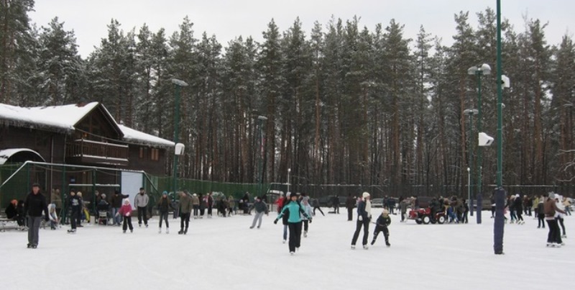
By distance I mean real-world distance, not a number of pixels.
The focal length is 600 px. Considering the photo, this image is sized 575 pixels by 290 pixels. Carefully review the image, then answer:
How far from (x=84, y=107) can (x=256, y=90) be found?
26.0 metres

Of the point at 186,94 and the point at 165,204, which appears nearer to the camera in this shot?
the point at 165,204

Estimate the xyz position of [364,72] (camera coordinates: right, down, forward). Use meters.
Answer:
(7.66, -7.26, 60.41)

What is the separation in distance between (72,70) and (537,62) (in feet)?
148

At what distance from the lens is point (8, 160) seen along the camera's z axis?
33.5 metres

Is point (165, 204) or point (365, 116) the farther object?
point (365, 116)

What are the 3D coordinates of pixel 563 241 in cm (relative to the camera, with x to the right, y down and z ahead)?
(916, 320, 2006)

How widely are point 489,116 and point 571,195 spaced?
36.4ft

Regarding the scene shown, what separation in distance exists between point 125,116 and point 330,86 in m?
22.6

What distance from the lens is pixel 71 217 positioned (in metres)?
21.6

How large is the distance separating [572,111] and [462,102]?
14573mm

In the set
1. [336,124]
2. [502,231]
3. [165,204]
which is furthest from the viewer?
[336,124]

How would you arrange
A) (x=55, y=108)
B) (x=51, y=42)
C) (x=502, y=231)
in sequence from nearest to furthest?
(x=502, y=231), (x=55, y=108), (x=51, y=42)

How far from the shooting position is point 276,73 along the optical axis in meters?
62.1

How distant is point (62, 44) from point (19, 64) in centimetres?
1029

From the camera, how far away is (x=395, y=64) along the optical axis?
206ft

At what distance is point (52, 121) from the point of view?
118 feet

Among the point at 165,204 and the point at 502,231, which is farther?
the point at 165,204

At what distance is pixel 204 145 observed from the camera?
212ft

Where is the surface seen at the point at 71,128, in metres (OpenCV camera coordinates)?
(-13.28, -1.02, 37.12)

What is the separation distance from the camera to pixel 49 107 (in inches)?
1689

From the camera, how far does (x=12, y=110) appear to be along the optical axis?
3425 cm

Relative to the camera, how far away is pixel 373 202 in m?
59.2
